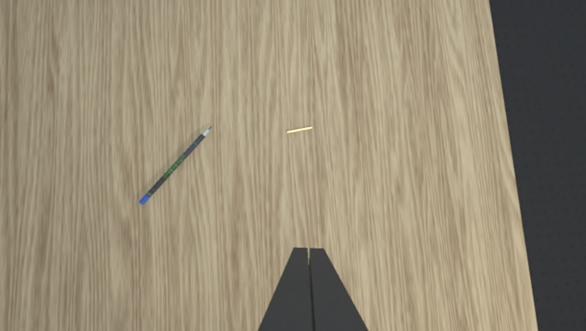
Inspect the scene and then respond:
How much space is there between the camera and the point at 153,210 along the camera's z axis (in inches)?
14.22

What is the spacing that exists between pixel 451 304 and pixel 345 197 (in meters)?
0.21

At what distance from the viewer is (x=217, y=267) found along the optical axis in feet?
1.18

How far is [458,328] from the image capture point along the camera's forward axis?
377mm

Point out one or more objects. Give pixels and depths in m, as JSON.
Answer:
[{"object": "pen", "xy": [173, 167], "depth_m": 0.363}]

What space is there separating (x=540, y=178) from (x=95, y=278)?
63.06 inches

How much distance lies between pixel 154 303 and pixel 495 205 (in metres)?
0.49

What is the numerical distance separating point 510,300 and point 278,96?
17.44 inches

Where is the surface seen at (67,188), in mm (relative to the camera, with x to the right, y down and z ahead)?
(-296, 30, 355)

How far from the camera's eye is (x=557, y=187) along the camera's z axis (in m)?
1.20

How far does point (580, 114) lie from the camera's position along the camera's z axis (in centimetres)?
125.6

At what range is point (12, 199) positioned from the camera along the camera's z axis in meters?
0.35

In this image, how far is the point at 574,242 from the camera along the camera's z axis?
3.873 feet

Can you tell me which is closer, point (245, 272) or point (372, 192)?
point (245, 272)

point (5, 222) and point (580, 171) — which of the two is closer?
point (5, 222)

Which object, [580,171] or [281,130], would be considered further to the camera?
[580,171]

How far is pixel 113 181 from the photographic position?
1.185 feet

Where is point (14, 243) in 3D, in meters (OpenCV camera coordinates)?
(-0.352, 0.098, 0.343)
